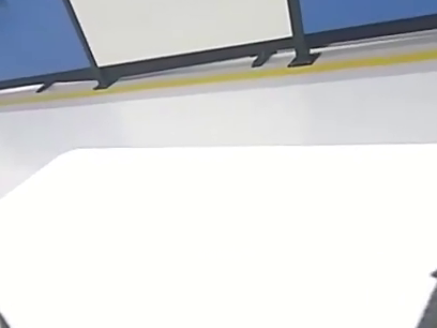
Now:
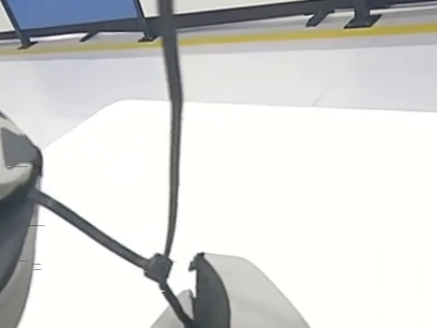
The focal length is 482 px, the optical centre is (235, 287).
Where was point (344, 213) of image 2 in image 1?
[273, 238]
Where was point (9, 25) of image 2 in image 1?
out of view
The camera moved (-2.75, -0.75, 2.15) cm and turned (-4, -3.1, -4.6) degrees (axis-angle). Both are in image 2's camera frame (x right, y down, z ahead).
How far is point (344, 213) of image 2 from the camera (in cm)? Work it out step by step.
In image 1: (273, 238)
Lens distortion: small
Corrected for the turn = (273, 238) rotated by (4, 3.1, 4.6) degrees = (305, 208)
Disparity in x = 305 - 344 = -39 px
Pixels from centre = 305 - 235 = 70 px
Depth = (focal length × move right - pixels from centre × move ahead) / disparity = (482 × (-2.75) - 70 × 2.15) / (-39) = (-1325.5 - 150.5) / (-39) = -1476 / (-39) = 37.8 cm
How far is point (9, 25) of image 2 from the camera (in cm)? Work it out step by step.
In image 1: out of view, so can't triangulate
Estimated depth ≈ 325.2 cm
